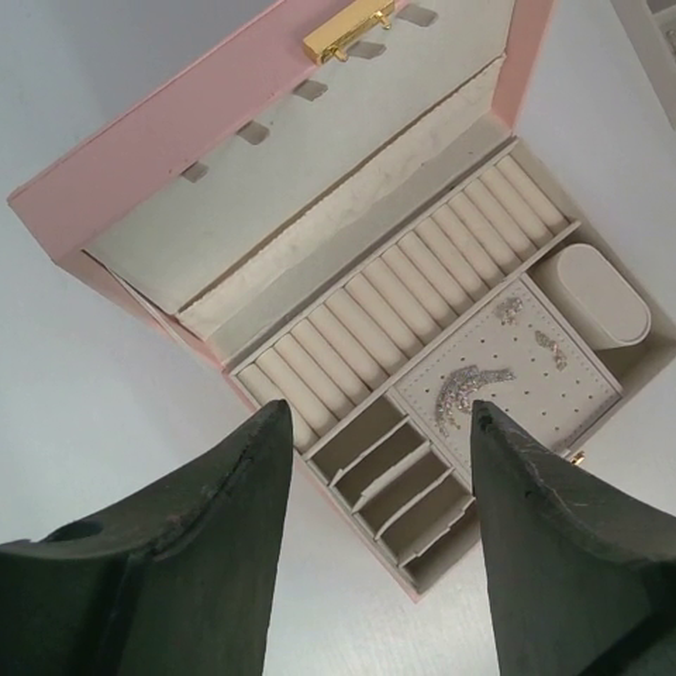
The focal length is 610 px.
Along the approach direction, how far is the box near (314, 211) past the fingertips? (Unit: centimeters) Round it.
16
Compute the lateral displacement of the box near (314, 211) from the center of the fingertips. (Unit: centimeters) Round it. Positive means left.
3
